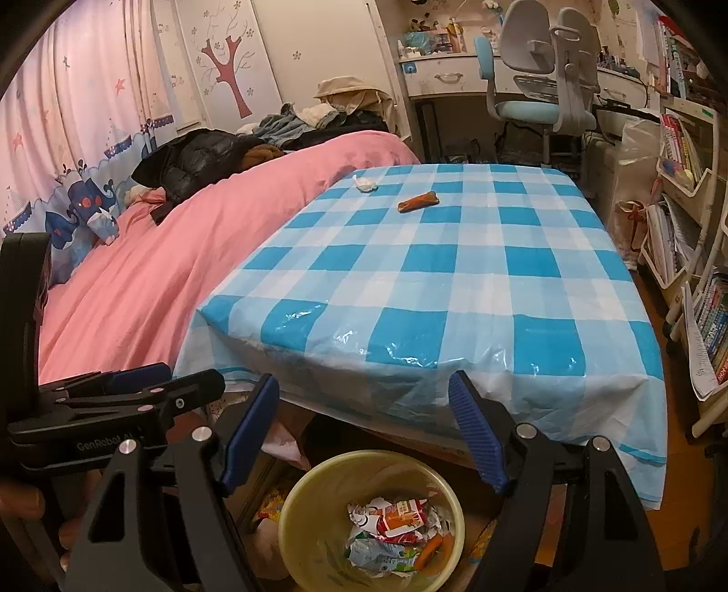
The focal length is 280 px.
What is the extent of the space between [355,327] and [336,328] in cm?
1.6

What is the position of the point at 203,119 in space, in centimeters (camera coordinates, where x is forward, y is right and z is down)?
(133.2, -108.0, -125.3)

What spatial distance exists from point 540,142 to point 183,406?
1.865 meters

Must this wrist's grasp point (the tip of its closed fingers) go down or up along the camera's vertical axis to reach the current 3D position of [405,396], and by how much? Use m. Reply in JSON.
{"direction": "down", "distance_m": 0.031}

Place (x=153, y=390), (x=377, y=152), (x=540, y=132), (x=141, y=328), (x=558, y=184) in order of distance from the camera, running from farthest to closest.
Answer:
(x=540, y=132), (x=377, y=152), (x=558, y=184), (x=141, y=328), (x=153, y=390)

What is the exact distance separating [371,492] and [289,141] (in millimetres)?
1158

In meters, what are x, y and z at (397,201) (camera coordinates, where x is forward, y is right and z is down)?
(0.424, 0.053, -0.168)

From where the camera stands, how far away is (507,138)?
1.244 m

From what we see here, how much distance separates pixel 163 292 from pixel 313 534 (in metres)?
0.407

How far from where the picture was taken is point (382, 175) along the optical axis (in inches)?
21.33

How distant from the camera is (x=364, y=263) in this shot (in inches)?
11.92

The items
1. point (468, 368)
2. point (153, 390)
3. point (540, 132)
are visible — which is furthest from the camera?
point (540, 132)

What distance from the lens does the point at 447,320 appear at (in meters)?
0.211

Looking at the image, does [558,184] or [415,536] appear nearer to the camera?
[415,536]

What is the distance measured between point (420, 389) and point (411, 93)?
133.5 cm

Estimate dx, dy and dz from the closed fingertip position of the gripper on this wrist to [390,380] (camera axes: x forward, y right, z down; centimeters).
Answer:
(7.2, 1.8, 1.9)

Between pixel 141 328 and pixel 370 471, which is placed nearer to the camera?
pixel 141 328

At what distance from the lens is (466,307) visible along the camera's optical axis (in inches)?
8.53

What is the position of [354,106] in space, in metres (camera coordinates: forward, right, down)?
(0.987, -0.043, -0.863)

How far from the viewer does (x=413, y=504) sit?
0.368 meters

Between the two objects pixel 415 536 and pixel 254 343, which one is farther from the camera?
pixel 415 536

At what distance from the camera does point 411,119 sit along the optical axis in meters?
1.068

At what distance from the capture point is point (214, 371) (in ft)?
0.459

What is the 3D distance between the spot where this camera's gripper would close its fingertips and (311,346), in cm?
10.9

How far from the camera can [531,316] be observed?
0.627 feet

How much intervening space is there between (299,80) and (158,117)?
2.613 ft

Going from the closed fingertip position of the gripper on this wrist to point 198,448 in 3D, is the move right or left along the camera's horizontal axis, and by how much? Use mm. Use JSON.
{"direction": "left", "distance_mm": 50}
